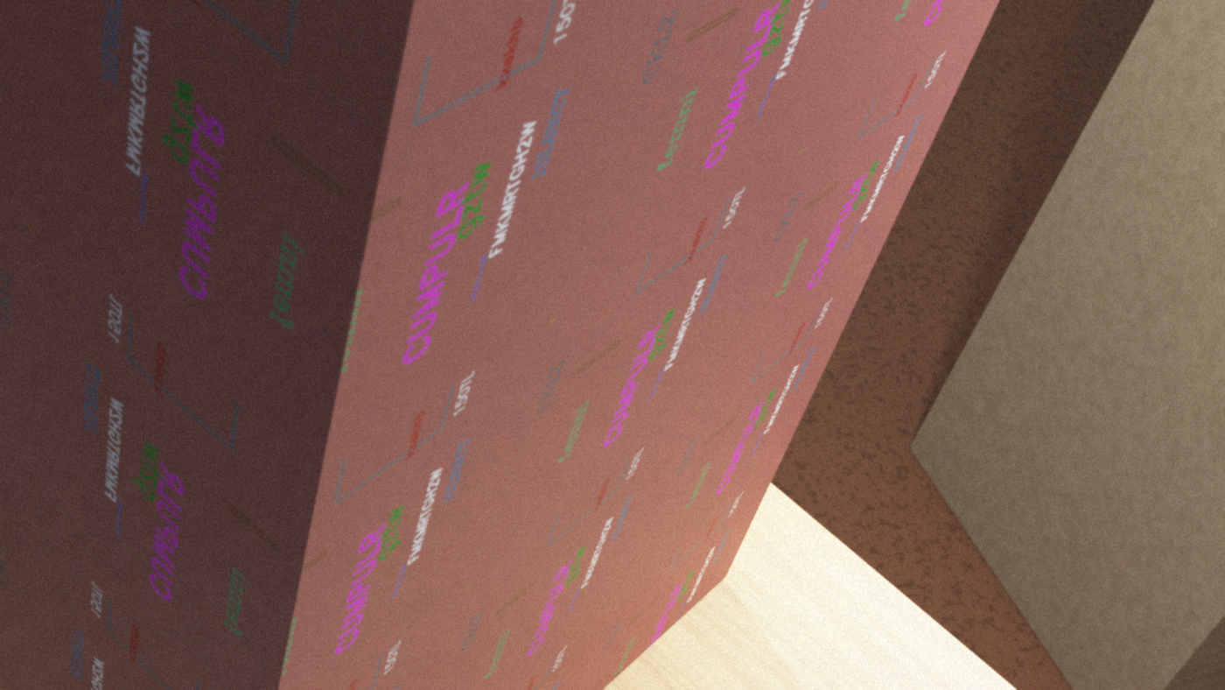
Input: So which is further, pixel <996, 468> or pixel <36, 513>?
Output: pixel <996, 468>
Input: Length of the straight line joining pixel <871, 151> and pixel <322, 130>? I need it in mm.
Output: 140 mm
Input: Please tell me the depth of pixel <353, 481> as seen from the camera. I need it in mm.
Output: 208 mm
Input: Distance from camera to pixel <322, 130>: does it exceed 90 mm? (yes/no)
Output: yes
Input: Along the viewing direction, how far away is pixel <187, 91>? I need it in mm.
Output: 182 mm
Input: Would you say pixel <871, 151> is behind pixel <751, 612>, depth-wise, from the camera's view? (yes/no)
Output: no
